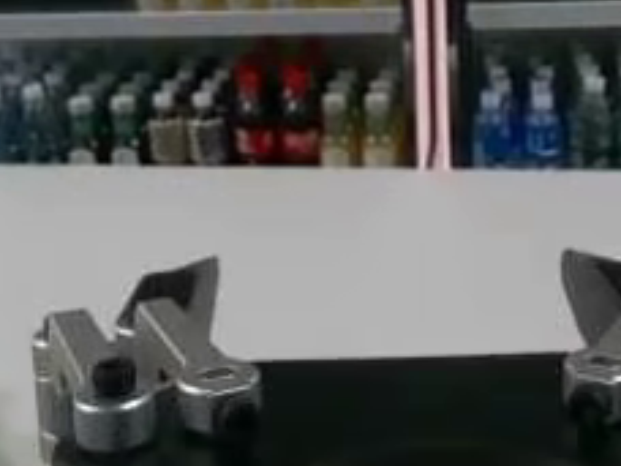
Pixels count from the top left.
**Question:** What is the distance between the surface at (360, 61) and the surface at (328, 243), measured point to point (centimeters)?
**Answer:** Around 116.1 cm.

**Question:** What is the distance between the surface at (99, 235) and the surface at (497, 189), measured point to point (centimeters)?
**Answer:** Around 24.3 cm.

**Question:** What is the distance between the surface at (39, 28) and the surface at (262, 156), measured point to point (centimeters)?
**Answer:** Around 41.3 cm.

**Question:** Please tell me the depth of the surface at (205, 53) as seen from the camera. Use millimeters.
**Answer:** Around 1741 mm.

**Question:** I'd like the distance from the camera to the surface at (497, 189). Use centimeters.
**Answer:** Around 56.3 cm.

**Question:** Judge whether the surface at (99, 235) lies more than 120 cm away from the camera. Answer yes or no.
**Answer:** No.

